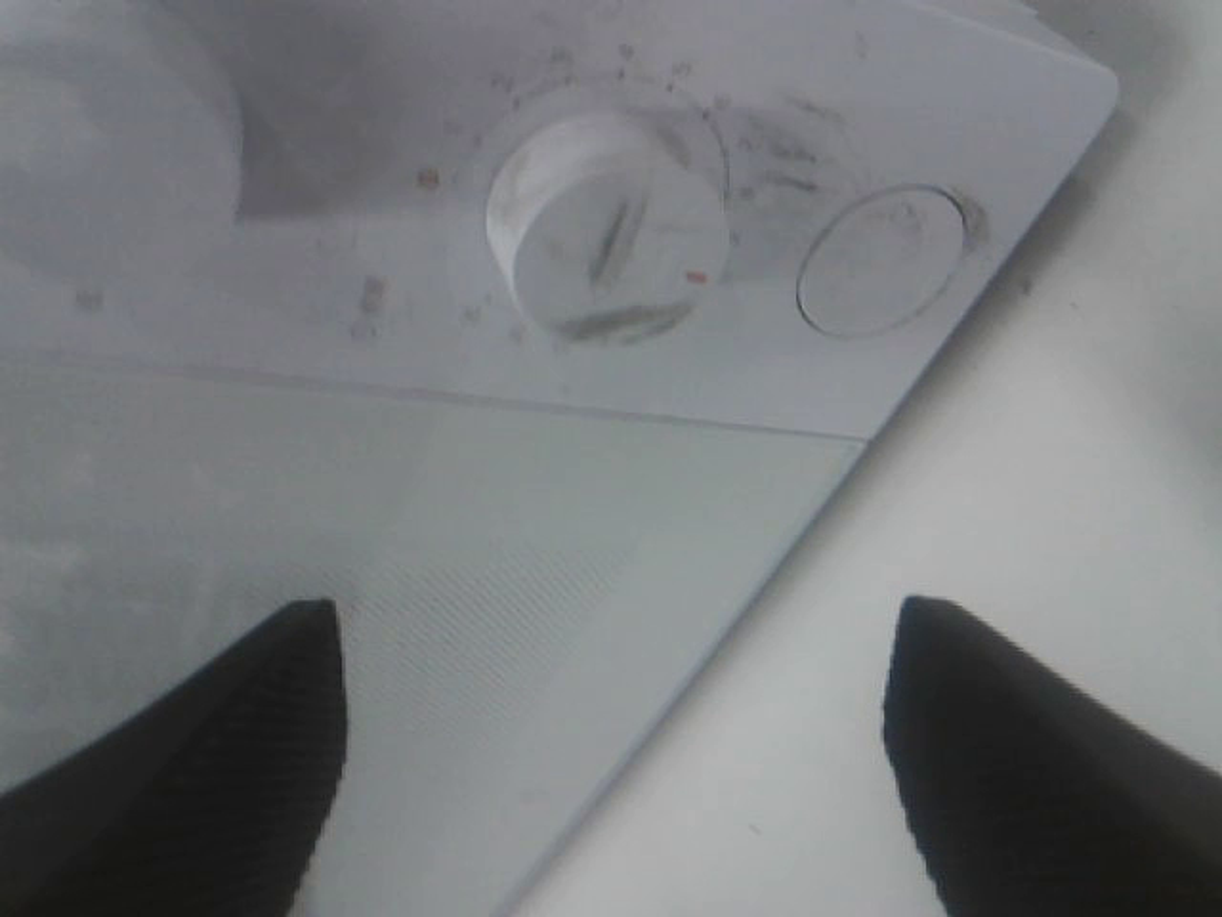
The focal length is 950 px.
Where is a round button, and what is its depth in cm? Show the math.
Location: (879, 260)
Edges: (817, 328), (948, 197)
Span in pixels = √((948 − 817)² + (328 − 197)²) = 185 px
Real span ≈ 3.4 cm
Depth = focal length × real span ÷ span in pixels = 950 × 3.4 ÷ 185 = 17.5 cm
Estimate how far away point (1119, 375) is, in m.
0.190
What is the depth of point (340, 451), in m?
0.184
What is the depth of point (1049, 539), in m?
0.200
